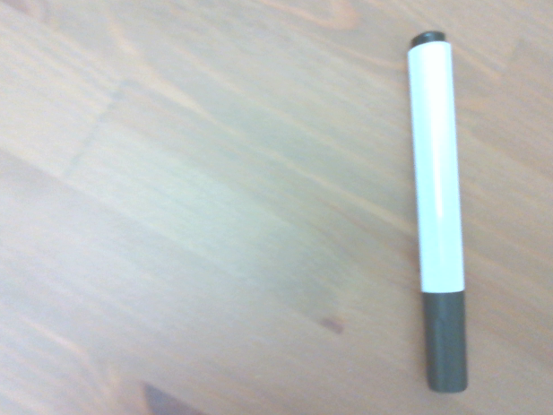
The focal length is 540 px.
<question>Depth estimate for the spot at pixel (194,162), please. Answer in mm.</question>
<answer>200 millimeters</answer>
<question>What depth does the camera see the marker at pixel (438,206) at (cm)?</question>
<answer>19.7 centimeters</answer>
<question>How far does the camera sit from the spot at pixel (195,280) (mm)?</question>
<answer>196 millimeters</answer>
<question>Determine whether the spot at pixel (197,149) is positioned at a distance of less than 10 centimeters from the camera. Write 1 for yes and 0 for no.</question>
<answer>0</answer>
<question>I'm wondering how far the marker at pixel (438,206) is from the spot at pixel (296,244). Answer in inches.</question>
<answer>2.1 inches</answer>
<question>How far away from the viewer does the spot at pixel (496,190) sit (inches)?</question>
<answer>8.3 inches</answer>
